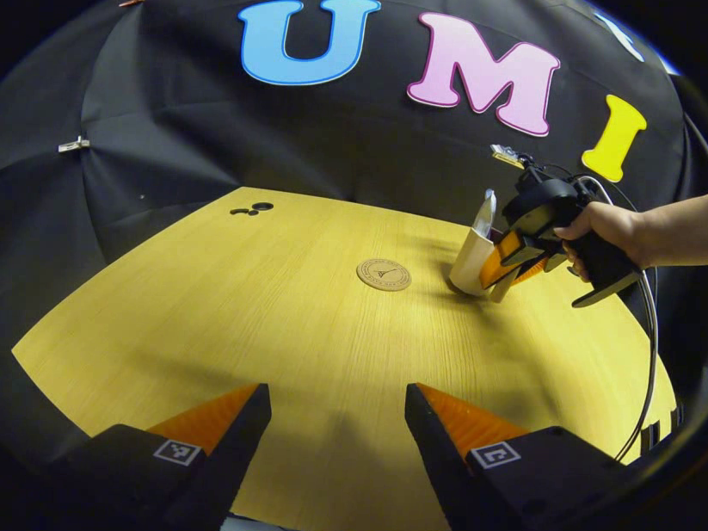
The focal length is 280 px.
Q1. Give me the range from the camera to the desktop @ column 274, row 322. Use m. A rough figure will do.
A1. 0.31 m

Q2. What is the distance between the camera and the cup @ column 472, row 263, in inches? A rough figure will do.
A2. 16 in

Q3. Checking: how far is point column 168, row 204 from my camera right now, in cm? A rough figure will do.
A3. 61 cm

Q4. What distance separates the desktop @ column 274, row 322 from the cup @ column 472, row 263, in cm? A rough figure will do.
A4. 30 cm

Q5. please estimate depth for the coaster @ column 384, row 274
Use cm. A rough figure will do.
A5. 45 cm

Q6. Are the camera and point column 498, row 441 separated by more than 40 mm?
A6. yes

